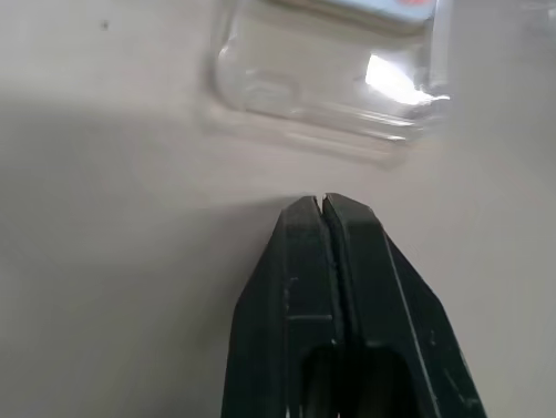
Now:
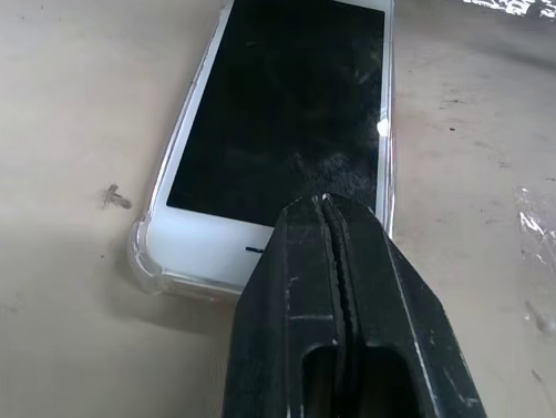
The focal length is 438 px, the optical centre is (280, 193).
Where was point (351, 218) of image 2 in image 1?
on the gripper
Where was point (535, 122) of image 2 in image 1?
out of view
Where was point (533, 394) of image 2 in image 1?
[520, 65]
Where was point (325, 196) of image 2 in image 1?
on the gripper
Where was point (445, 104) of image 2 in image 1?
out of view
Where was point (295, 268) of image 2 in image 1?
on the gripper
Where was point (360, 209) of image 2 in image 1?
on the gripper
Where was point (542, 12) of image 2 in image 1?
out of view
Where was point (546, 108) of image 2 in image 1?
out of view
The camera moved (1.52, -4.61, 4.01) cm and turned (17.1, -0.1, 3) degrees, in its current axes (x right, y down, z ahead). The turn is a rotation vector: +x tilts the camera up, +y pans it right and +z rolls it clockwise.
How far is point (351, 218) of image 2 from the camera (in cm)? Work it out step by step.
In image 1: it moves with the camera, so can't triangulate
Depth ≈ 8.3 cm
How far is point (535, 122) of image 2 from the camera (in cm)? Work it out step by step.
In image 1: out of view, so can't triangulate
Depth ≈ 14.5 cm
